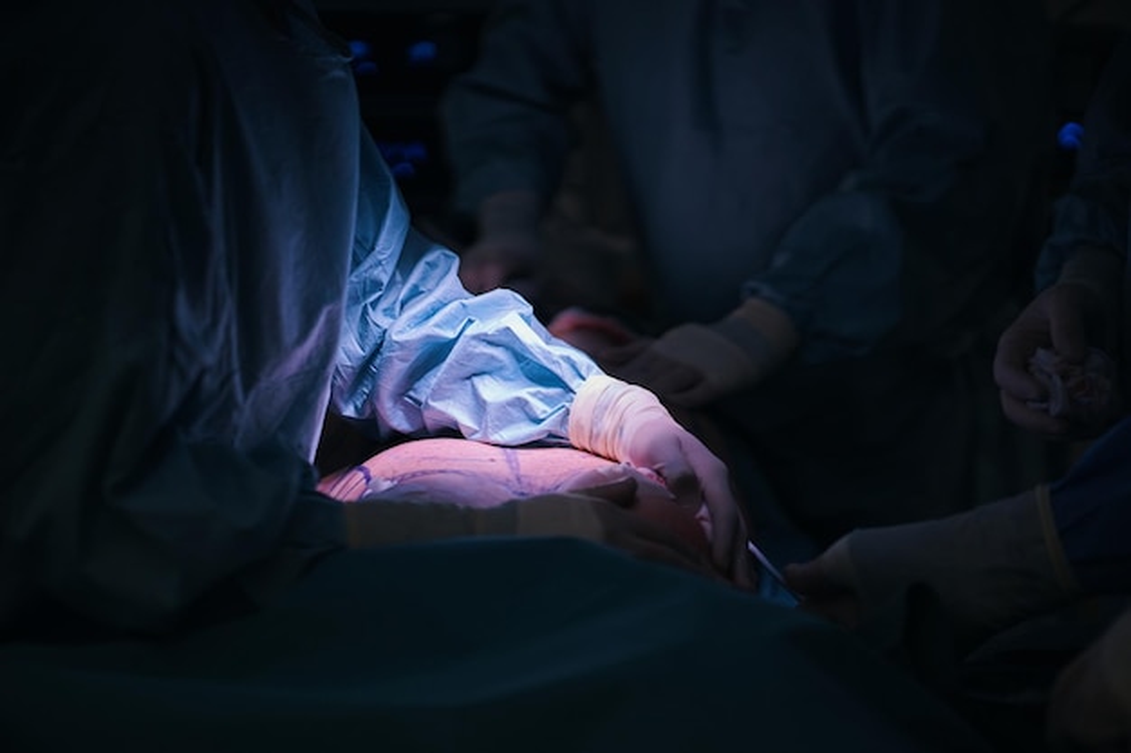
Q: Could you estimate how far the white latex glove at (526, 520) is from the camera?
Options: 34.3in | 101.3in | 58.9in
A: 58.9in
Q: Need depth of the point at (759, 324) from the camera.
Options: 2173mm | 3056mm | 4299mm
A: 2173mm
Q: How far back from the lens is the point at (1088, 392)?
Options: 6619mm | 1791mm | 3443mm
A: 1791mm
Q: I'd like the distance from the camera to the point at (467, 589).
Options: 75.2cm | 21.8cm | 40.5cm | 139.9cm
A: 139.9cm
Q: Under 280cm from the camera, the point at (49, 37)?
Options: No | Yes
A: Yes
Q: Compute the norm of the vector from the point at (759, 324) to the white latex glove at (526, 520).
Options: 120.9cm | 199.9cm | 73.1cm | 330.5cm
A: 73.1cm
